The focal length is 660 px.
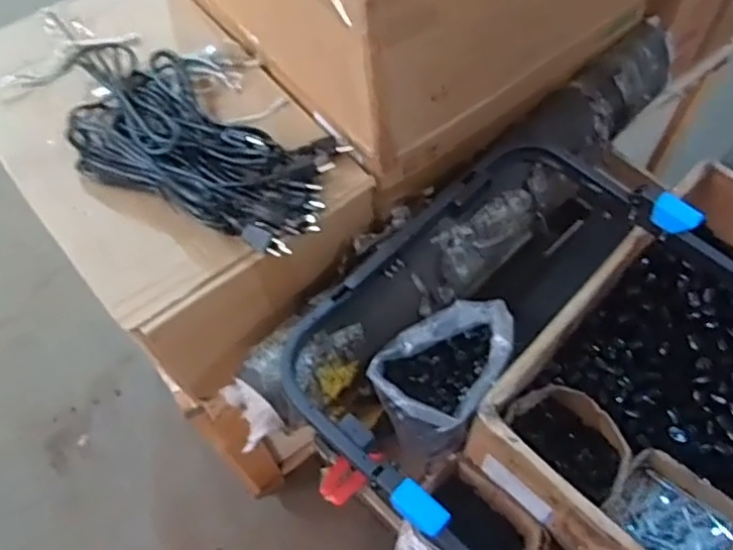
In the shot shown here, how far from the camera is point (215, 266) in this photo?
79.5cm

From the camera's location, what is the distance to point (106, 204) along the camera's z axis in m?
0.84

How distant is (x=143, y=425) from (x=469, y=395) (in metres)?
1.11

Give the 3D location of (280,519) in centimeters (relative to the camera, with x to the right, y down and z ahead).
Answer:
(-19.2, 56.2, 151.6)

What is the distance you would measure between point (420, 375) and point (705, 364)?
410 millimetres

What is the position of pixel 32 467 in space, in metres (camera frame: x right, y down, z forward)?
(-0.785, 0.461, 1.625)

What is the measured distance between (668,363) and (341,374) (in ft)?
1.54

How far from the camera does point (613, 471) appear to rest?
32.42 inches

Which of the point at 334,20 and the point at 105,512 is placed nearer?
the point at 334,20

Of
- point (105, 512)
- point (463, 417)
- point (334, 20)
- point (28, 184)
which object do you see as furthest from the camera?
point (105, 512)

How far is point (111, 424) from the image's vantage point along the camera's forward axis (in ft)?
5.44

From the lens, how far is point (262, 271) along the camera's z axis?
80.1cm

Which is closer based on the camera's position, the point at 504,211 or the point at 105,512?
the point at 504,211

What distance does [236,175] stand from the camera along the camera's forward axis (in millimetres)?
860

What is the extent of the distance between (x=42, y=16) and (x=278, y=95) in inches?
15.12

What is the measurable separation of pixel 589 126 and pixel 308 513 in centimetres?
105.2

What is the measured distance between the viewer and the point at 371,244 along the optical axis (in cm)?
86.4

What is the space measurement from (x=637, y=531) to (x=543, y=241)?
0.55 meters

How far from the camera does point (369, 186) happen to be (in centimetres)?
84.4

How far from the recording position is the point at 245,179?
0.86 m

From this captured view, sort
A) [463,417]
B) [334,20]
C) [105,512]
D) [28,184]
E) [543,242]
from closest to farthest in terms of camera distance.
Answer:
[334,20] < [463,417] < [28,184] < [543,242] < [105,512]

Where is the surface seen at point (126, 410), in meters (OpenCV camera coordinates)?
(-0.583, 0.336, 1.669)

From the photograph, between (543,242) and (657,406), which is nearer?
(657,406)
